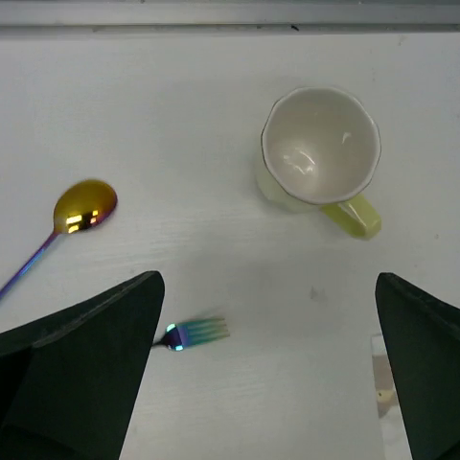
### Which would survive longer if the image were gradually cropped from the left: the fork seen at (193,333) or the yellow-green cup seen at (318,158)?
The yellow-green cup

### If the image were displayed upside down on a monitor, which of the fork seen at (193,333) or the yellow-green cup seen at (318,158) would a viewer see further up the screen?
The fork

### If a person described the spoon seen at (83,206) as being to the left of the fork seen at (193,333) here, did they make an error?
No

### Trimming one side off the image so that the yellow-green cup seen at (318,158) stays in, which side goes, the right or left?
Left

